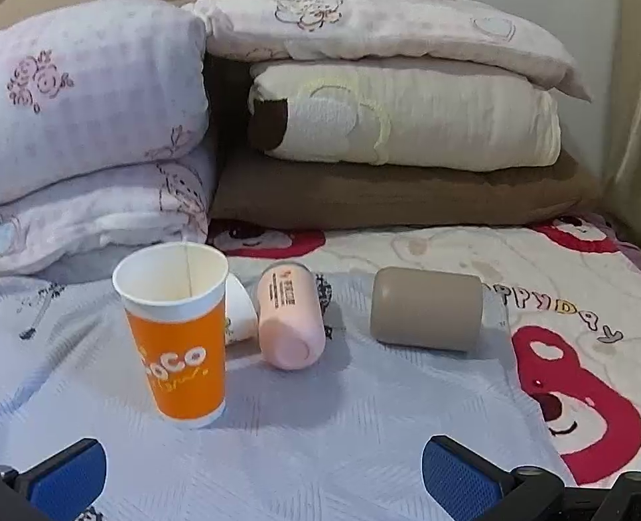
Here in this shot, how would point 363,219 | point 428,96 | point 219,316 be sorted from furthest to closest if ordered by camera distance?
point 363,219, point 428,96, point 219,316

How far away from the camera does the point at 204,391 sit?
1.196 ft

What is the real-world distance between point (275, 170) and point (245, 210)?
0.238ft

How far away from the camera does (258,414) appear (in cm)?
39.9

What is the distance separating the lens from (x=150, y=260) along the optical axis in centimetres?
37.1

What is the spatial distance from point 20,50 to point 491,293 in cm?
66.4

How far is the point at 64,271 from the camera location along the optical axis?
59.8 cm

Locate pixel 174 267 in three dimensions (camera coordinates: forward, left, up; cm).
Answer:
(38.4, 11.6, -0.5)

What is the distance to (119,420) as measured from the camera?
0.38 meters

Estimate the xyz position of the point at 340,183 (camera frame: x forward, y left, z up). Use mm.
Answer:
(718, -30, 112)

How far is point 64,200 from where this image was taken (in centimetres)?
56.3

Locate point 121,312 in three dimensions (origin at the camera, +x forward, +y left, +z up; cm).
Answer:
(52.4, 22.3, -5.5)

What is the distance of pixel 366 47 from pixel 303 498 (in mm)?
588

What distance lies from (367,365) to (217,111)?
49.9 centimetres

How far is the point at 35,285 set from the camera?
57.0cm

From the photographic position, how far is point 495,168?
74.9 cm

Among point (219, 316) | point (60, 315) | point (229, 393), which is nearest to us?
point (219, 316)

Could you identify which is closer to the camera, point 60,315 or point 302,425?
point 302,425

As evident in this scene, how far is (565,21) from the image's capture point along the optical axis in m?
1.09

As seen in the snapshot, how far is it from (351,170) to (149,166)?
28.8 centimetres

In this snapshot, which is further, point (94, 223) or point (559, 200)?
point (559, 200)

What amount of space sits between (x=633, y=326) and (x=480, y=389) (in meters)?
0.32

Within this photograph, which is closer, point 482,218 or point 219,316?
point 219,316
